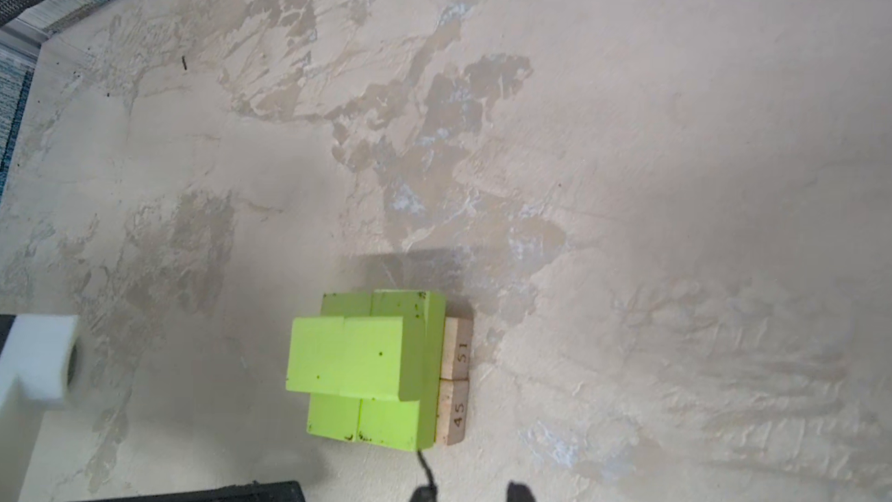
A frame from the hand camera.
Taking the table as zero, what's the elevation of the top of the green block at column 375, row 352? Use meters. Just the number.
0.05
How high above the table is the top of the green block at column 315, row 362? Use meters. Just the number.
0.05
